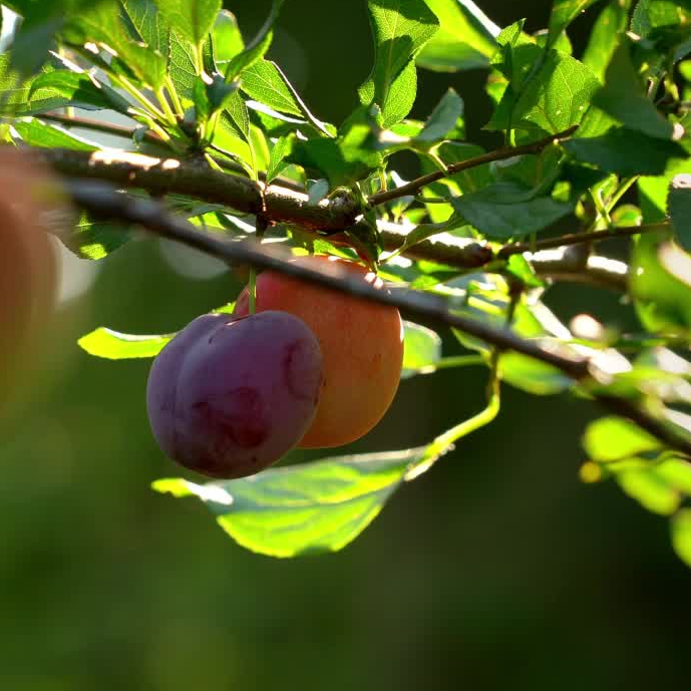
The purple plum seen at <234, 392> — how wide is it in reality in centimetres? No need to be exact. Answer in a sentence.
Edge to edge, the purple plum seen at <234, 392> spans 3 cm.

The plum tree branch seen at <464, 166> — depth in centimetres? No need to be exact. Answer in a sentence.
From where the picture was taken, the plum tree branch seen at <464, 166> is about 30 cm away.

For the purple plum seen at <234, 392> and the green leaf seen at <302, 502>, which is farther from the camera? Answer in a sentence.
Comparing the purple plum seen at <234, 392> with the green leaf seen at <302, 502>, the object at greater depth is the green leaf.

